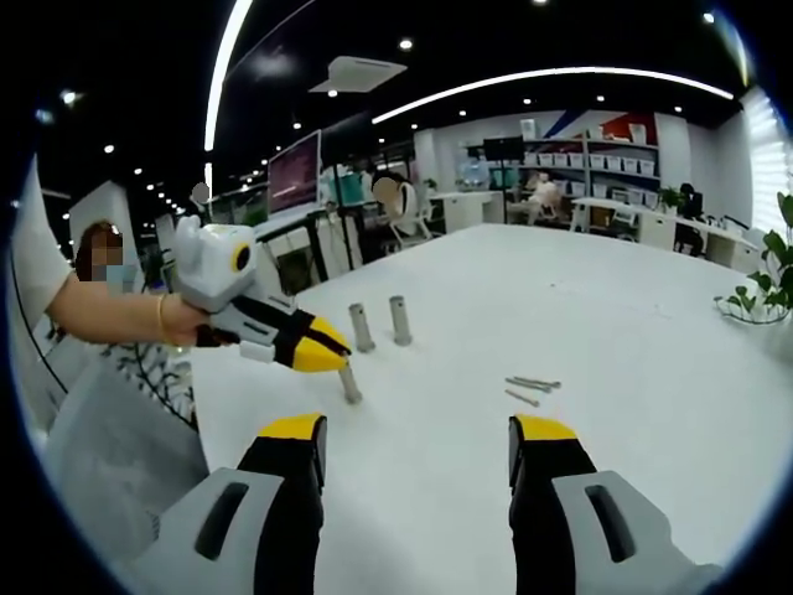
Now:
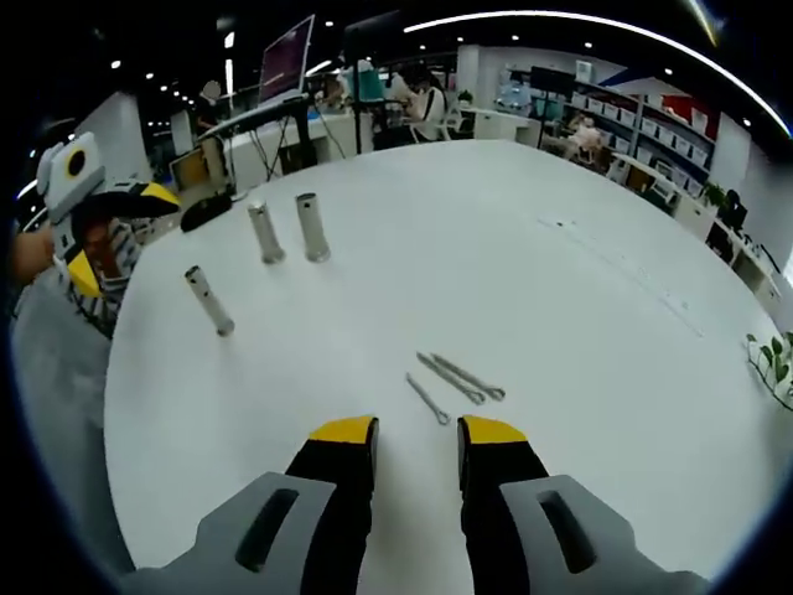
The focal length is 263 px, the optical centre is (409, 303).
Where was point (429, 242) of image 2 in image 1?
[475, 320]
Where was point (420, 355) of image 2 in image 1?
[507, 380]
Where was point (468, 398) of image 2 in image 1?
[543, 392]
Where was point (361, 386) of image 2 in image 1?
[482, 404]
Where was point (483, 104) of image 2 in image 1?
[447, 187]
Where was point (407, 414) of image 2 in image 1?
[516, 409]
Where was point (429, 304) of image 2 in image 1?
[497, 354]
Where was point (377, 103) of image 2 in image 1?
[358, 206]
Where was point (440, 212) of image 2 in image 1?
[471, 298]
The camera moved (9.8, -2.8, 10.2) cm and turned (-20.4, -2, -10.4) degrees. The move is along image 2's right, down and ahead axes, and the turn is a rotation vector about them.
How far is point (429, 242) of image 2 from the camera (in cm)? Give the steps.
In image 1: (475, 320)
Lens distortion: small
Without the rotation = (475, 320) rotated by (20.4, 2, 10.4) degrees = (492, 238)
Shift in x = 492 - 429 = 63 px
Pixels from centre = 492 - 409 = 83 px
Depth = (focal length * move right - pixels from centre * move ahead) / shift = (263 * 9.8 - 83 * 10.2) / 63 = (2577.4 - 846.6) / 63 = 1730.8 / 63 = 27.5 cm
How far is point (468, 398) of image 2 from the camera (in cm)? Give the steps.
In image 1: (543, 392)
Lens distortion: too large to triangulate
Depth by eye ≈ 14.8 cm
